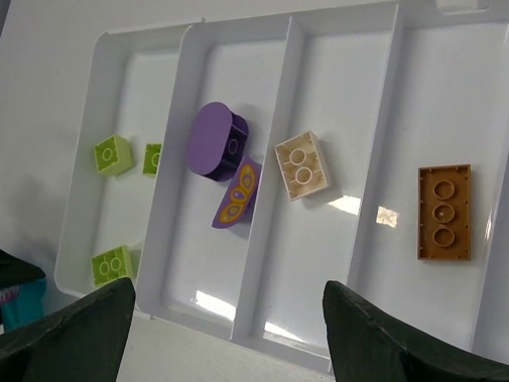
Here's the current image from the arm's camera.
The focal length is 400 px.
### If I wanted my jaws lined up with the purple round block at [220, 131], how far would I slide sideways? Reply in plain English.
1.3 centimetres left or so.

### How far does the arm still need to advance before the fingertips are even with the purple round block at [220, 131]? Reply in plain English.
Roughly 19.9 centimetres ahead of the tips.

